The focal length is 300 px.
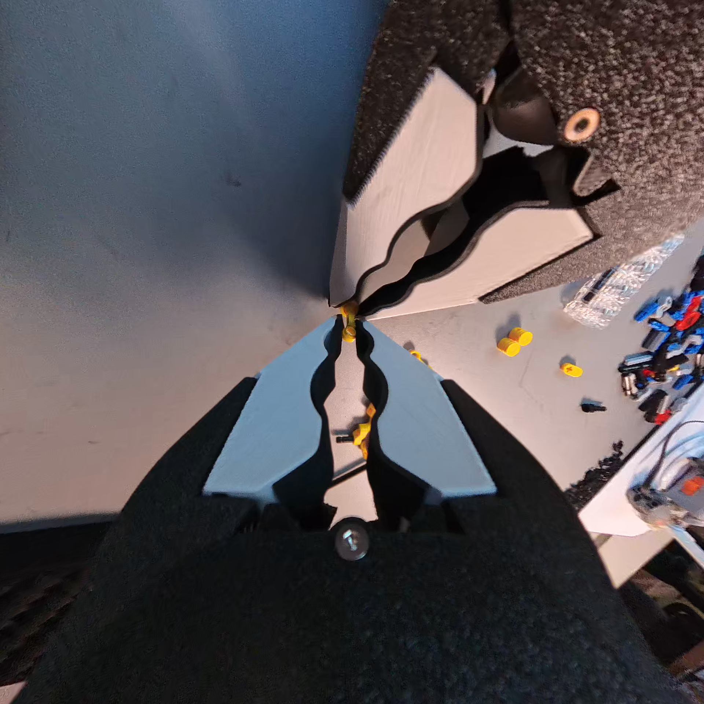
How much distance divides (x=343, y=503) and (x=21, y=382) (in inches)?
8.02

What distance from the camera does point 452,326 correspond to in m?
0.184

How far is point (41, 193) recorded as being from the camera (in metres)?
0.114

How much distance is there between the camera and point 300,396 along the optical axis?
89 millimetres

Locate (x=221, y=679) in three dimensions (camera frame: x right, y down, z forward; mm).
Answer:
(-17, 42, 38)

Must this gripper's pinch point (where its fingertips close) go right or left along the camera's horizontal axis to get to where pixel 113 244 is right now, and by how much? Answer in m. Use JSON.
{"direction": "left", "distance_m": 0.102}

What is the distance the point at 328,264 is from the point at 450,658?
0.468ft

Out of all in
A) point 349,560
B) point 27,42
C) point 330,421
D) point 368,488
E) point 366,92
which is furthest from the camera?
point 368,488

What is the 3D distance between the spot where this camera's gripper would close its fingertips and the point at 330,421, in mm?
74

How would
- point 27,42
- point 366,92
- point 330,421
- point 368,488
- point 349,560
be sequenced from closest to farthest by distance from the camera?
point 349,560 → point 366,92 → point 27,42 → point 330,421 → point 368,488

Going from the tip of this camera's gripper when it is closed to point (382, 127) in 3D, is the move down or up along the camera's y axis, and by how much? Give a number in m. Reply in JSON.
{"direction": "up", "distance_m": 0.045}

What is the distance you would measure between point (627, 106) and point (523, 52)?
25 mm

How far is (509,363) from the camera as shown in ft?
0.686

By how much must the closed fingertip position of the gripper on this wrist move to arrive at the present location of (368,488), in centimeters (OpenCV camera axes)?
(1.3, 12.1, 7.7)

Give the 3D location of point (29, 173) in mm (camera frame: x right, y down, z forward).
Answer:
(-121, -67, 111)

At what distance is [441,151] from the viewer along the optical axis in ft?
0.261

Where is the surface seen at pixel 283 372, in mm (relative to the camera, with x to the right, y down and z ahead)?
(-23, 7, 98)

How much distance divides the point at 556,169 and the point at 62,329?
0.203 meters

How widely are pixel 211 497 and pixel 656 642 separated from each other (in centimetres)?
233.9

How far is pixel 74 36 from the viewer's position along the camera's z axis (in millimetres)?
99

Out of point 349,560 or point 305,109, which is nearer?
point 349,560

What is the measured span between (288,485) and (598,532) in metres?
0.459

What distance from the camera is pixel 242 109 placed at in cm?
11.7

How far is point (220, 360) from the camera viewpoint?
159 millimetres

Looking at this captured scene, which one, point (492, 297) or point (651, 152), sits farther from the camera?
point (492, 297)

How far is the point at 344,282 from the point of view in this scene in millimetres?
128

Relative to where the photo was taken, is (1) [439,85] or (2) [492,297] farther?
(2) [492,297]
